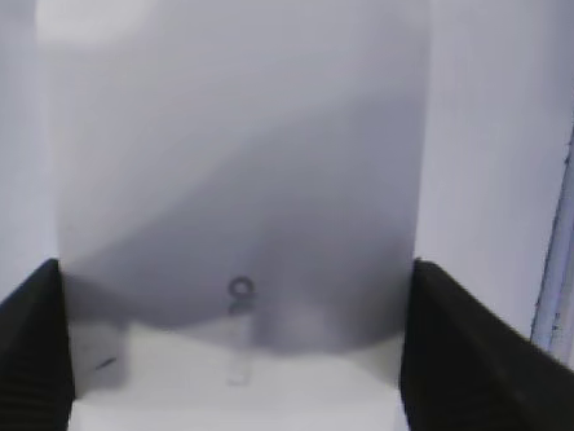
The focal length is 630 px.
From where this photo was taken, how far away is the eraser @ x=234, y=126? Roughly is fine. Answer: Approximately 0.10 meters.
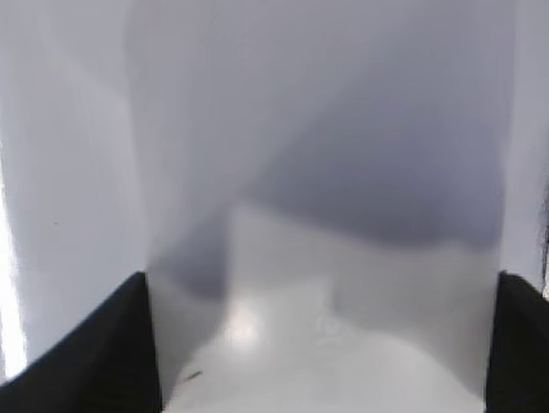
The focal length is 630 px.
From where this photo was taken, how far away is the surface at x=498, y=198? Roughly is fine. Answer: Approximately 0.24 meters.
